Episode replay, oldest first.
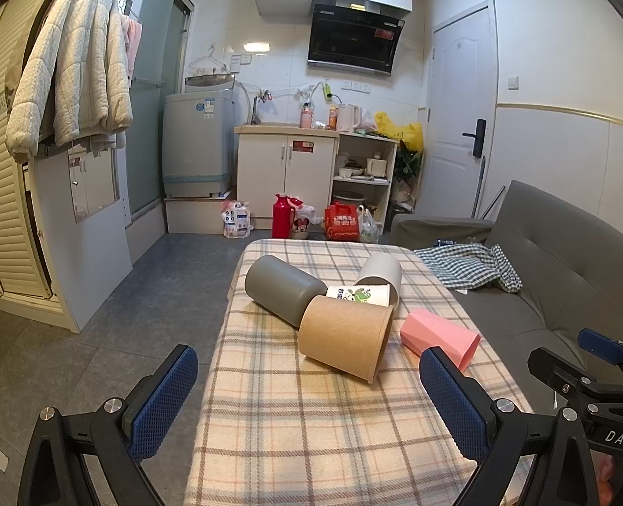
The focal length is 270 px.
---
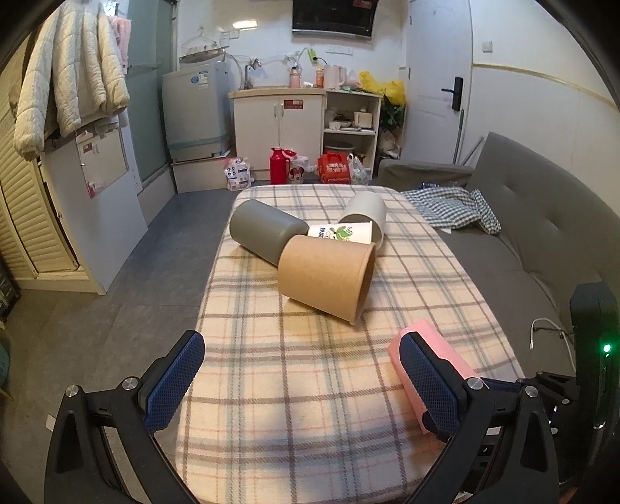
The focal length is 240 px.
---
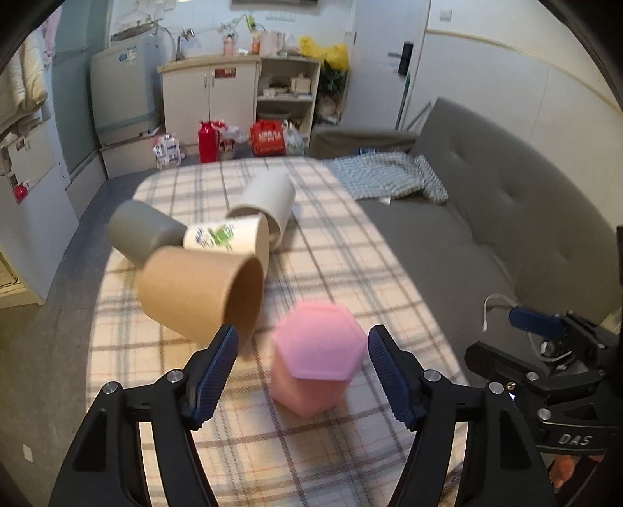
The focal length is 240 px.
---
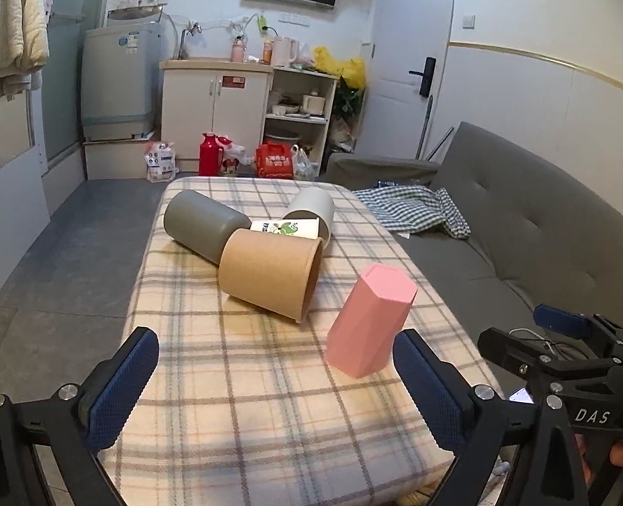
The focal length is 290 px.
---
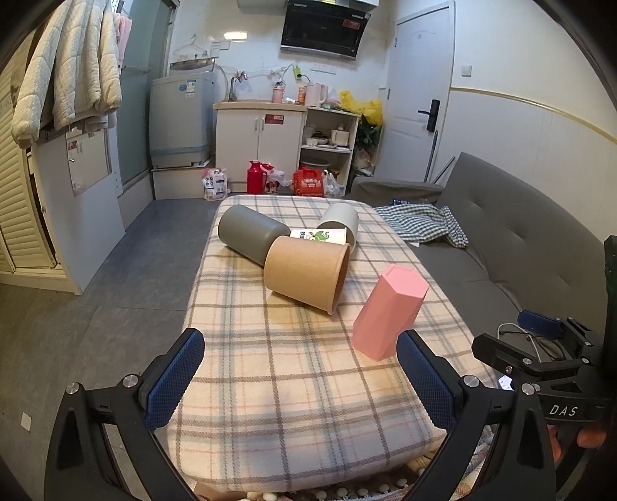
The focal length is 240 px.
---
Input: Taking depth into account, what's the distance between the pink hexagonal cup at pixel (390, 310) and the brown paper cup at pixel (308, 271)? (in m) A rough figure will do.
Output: approximately 0.1 meters
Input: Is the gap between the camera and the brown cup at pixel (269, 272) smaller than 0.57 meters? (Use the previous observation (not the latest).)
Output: yep
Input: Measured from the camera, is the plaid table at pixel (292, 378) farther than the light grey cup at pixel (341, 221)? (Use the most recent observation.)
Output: nope
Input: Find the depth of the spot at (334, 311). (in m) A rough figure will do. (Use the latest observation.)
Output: approximately 0.3 meters
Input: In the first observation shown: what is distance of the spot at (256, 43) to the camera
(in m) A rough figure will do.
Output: approximately 1.8 meters
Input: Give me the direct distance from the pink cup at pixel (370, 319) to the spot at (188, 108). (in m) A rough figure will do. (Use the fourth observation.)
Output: approximately 1.9 meters
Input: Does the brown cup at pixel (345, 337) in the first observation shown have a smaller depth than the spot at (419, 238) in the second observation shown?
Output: yep
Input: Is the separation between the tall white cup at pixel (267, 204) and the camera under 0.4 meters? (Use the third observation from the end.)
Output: yep
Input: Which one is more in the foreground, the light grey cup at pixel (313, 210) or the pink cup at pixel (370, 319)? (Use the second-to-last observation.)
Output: the pink cup
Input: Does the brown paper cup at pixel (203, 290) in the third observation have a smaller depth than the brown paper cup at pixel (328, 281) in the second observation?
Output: yep
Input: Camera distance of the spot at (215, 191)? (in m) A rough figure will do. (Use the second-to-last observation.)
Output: approximately 0.5 meters
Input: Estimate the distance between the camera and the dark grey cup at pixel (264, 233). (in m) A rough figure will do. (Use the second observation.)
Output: approximately 0.3 meters
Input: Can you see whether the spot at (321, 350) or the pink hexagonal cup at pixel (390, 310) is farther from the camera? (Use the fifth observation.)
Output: the spot at (321, 350)
